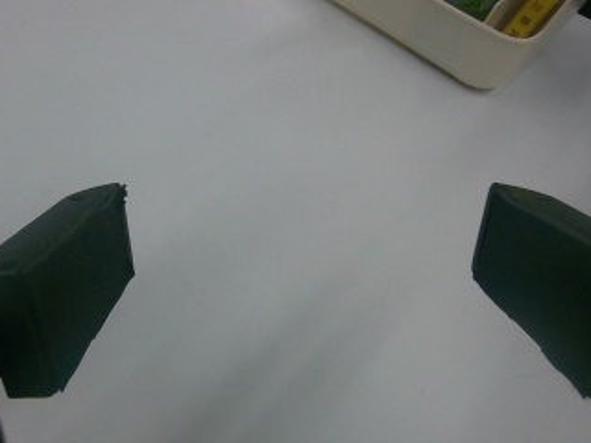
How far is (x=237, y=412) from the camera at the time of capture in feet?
0.55

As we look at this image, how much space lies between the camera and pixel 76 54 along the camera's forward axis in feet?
0.90

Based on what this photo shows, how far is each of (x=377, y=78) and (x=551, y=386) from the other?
0.768 ft

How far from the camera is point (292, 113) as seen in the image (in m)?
0.28

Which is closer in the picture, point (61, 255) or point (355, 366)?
point (61, 255)

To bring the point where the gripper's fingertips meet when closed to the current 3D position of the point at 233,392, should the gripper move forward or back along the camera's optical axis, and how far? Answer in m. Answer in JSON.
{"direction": "forward", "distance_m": 0.063}

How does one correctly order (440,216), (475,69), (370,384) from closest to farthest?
1. (370,384)
2. (440,216)
3. (475,69)

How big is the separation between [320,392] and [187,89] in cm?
21.0

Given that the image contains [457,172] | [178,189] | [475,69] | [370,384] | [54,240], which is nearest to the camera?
[54,240]

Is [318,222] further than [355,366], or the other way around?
[318,222]

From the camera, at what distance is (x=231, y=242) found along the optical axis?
21.1 cm

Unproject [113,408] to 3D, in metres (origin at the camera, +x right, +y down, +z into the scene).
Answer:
(-0.074, 0.076, 0.158)

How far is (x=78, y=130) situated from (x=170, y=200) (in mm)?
78

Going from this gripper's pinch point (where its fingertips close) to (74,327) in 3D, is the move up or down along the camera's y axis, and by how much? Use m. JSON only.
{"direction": "down", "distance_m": 0.024}

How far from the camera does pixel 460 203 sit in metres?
0.26

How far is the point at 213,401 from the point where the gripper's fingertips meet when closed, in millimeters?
105

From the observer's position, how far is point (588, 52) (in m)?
0.40

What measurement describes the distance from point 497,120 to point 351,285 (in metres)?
0.20

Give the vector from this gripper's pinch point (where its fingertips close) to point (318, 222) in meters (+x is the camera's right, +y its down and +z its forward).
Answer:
(0.013, 0.005, 0.121)

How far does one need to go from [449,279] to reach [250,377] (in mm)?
120

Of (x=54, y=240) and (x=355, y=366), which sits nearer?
(x=54, y=240)

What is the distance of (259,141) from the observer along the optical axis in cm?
25.7

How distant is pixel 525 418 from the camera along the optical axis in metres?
0.19

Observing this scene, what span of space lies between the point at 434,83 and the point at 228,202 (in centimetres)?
20.6

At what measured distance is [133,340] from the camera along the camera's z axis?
0.572ft

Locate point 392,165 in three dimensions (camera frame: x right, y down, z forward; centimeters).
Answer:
(6.3, -3.7, 26.6)

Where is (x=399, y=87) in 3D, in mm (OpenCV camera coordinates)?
(81, -104, 315)
